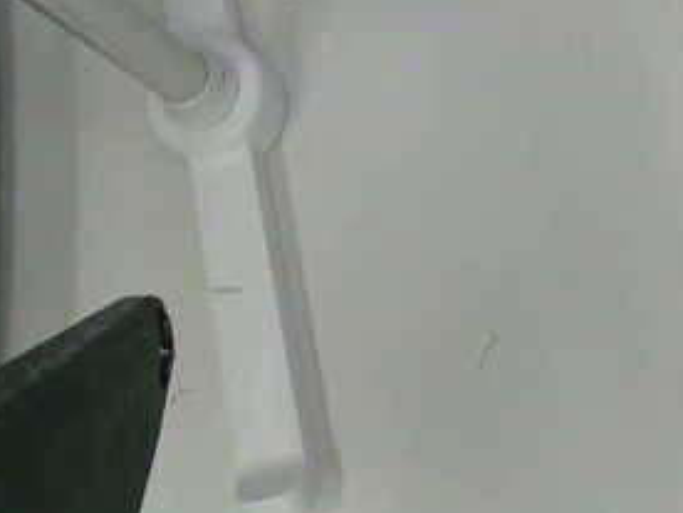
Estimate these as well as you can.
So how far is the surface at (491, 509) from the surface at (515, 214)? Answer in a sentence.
In the real scene, the surface at (491, 509) and the surface at (515, 214) are separated by 12.1 cm, point to point.

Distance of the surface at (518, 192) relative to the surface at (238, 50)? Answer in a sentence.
The distance of the surface at (238, 50) from the surface at (518, 192) is about 13.9 cm.

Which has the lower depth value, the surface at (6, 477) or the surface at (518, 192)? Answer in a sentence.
In the comparison between the surface at (6, 477) and the surface at (518, 192), the closer to the camera is the surface at (6, 477).

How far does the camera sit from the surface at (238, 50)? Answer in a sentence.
Along the camera's viewing axis, the surface at (238, 50) is 47.9 cm out.

